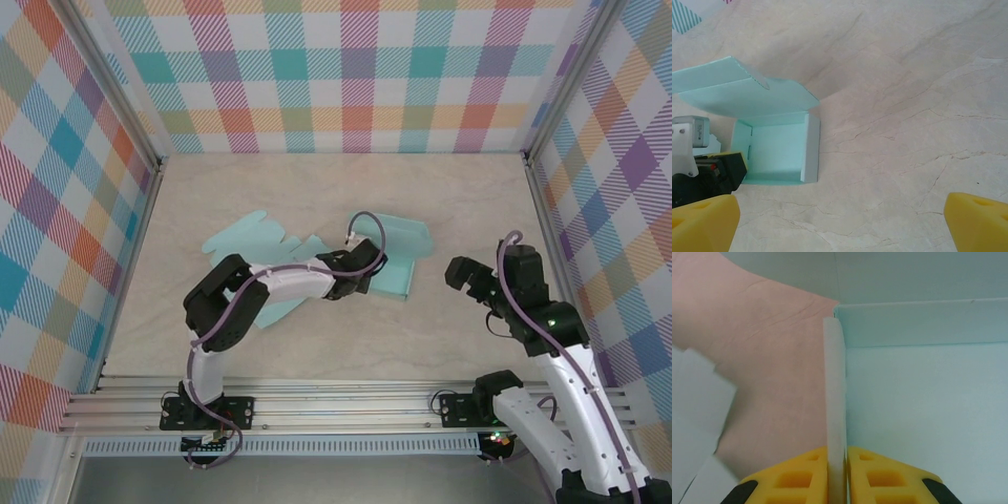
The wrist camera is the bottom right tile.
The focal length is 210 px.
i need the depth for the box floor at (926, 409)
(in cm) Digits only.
10.6
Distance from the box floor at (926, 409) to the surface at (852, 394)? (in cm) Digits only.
3.8
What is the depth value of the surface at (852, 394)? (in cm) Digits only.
11.0
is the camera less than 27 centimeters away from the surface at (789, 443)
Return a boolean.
true
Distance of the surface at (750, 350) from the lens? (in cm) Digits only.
12.8
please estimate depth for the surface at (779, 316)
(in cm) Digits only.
13.1
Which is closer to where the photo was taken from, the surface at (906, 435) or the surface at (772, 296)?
surface at (906, 435)
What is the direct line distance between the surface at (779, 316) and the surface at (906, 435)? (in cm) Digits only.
10.0
